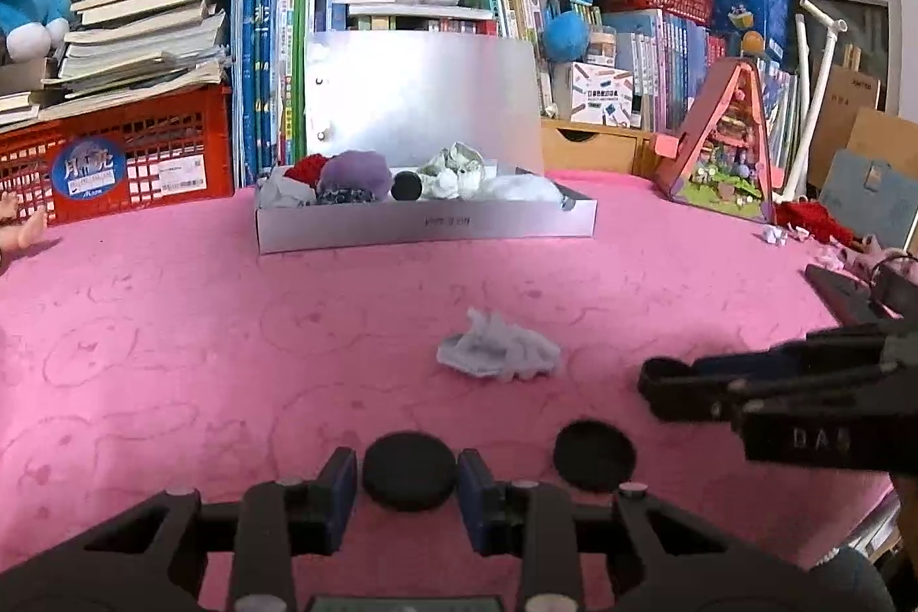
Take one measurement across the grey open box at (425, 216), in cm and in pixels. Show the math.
True span ~ 3.4 cm
Endpoints: (425, 200), (427, 241)
Apparent span = sqrt((427 - 425)**2 + (241 - 200)**2) = 41 px
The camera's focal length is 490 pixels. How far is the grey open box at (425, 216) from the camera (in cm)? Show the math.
Distance from the camera = focal length * true span / apparent span = 490 * 3.4 / 41 = 40.6 cm
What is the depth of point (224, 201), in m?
0.544
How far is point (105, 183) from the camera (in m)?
0.516
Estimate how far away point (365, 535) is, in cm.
15.2
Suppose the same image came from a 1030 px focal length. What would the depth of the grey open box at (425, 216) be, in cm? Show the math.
Distance from the camera = focal length * true span / apparent span = 1030 * 3.4 / 41 = 85.4 cm
